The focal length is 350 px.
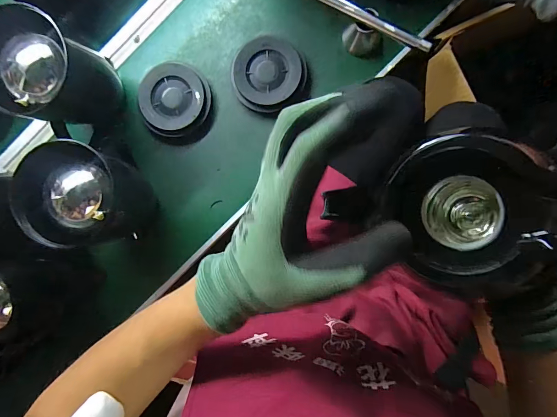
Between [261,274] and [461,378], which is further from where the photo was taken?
[461,378]

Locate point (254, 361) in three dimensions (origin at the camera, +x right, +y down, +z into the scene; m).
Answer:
(-0.020, 0.127, 0.288)

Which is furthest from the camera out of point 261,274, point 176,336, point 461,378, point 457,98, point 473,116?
point 457,98

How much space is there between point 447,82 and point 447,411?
504 millimetres

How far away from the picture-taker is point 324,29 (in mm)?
580

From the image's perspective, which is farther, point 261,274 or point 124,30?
point 124,30

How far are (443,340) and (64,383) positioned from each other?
1.412 feet

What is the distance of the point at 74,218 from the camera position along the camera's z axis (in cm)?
45.5

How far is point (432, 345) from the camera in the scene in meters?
0.45

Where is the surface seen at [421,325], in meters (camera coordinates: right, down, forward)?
(0.188, 0.154, 0.457)

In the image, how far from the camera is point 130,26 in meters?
0.60

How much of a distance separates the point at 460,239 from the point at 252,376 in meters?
0.18

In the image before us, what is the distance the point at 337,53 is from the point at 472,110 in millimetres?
230

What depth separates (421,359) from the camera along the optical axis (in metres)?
0.42

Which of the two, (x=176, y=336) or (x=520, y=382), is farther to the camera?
(x=520, y=382)

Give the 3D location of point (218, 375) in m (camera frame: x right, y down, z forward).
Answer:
(-0.048, 0.133, 0.276)

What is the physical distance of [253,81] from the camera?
570mm

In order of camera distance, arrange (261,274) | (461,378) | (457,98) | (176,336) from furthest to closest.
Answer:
(457,98) → (461,378) → (176,336) → (261,274)

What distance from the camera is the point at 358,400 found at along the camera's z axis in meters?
0.24

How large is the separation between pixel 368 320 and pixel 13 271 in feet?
1.65

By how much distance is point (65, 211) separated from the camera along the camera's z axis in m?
0.44

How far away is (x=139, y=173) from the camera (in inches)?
22.43

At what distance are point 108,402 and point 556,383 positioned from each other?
1.278ft
